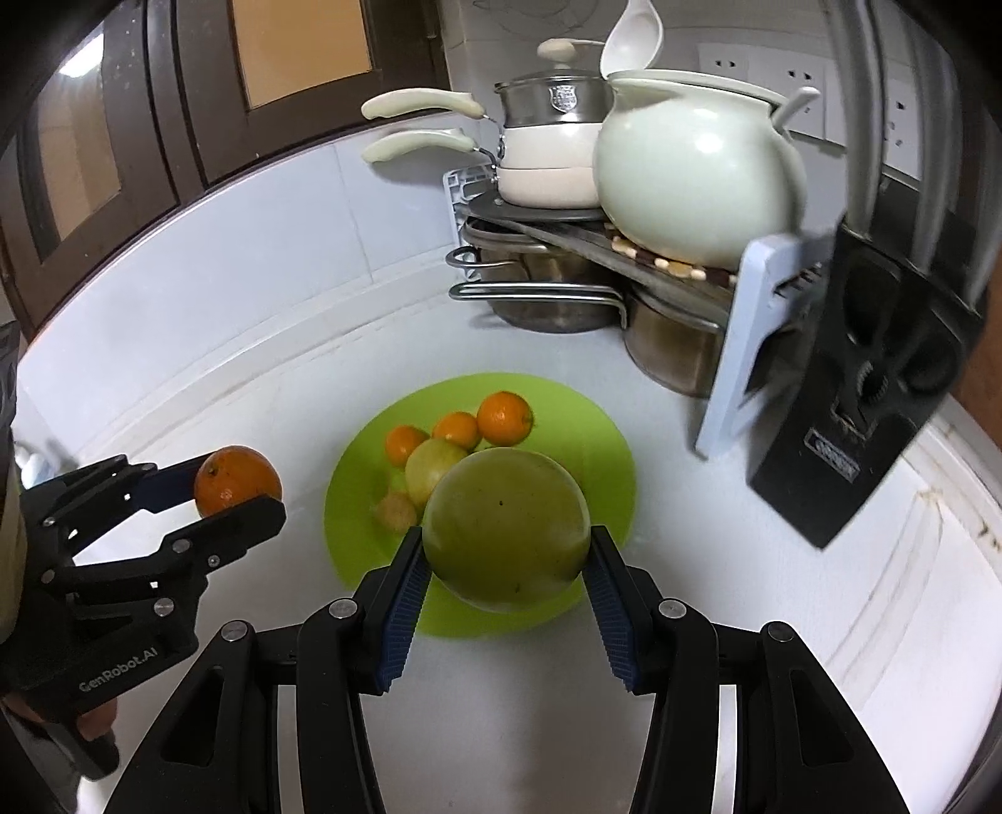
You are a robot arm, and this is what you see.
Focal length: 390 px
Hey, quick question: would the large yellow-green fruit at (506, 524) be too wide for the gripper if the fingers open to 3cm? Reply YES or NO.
YES
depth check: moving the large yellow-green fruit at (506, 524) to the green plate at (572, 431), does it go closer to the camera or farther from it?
Farther
